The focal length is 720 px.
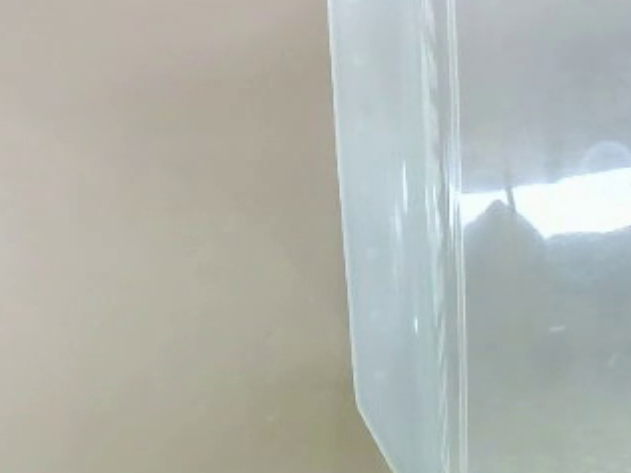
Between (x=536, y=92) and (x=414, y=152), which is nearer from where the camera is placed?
(x=414, y=152)

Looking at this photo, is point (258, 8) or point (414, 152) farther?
point (258, 8)

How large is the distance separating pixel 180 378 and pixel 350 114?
0.487 feet

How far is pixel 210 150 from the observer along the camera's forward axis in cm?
22.0

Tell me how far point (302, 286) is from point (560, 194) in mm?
82

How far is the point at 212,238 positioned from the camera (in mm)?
223

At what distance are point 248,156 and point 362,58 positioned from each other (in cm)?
11.6

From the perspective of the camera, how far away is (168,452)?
0.773ft

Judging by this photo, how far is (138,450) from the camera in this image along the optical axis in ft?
0.78

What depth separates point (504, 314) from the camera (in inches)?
8.30

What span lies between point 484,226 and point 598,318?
46 mm

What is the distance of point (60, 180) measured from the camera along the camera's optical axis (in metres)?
0.23

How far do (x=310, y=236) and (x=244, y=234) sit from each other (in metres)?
0.02

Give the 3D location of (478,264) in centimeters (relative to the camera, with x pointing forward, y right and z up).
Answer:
(20.9, 4.8, -0.8)

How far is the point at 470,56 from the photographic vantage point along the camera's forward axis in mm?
199

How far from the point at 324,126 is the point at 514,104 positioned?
0.06 m

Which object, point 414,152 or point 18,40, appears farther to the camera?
point 18,40

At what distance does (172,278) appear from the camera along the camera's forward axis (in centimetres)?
22.7

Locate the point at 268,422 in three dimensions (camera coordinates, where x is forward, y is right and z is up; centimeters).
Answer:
(22.9, -1.6, -6.0)

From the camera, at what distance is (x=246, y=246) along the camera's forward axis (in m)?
0.22

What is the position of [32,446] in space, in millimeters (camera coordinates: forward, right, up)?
(243, -104, -74)
